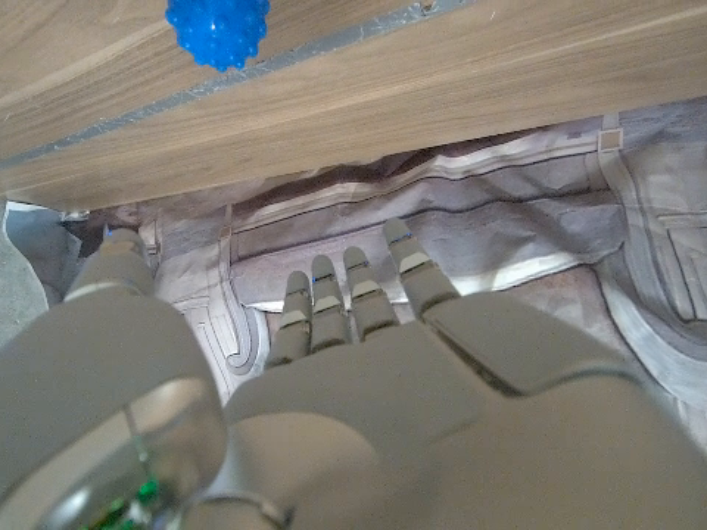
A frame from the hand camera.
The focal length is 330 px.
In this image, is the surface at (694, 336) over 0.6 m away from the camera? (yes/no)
No
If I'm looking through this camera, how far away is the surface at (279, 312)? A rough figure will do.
Roughly 0.57 m
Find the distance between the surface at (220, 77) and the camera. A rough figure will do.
Roughly 0.30 m
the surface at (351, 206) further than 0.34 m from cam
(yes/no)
Yes
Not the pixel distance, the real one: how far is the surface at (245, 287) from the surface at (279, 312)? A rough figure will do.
Roughly 0.07 m
